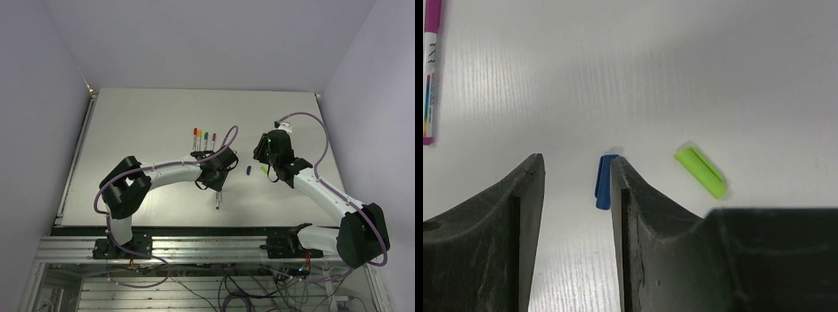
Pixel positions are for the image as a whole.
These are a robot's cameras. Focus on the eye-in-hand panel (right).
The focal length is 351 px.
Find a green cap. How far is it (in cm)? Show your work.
Pixel: (700, 171)
Opposite edges: (681, 147), (726, 193)
Apparent size = √((726 - 681)² + (193 - 147)²) = 64 px
Real size ≈ 4.2 cm
Distance = focal length · real size / apparent size = 351 · 4.2 / 64 = 23.0 cm
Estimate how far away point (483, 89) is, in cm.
29.9
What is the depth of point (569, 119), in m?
0.276
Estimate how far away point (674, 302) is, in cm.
5.3
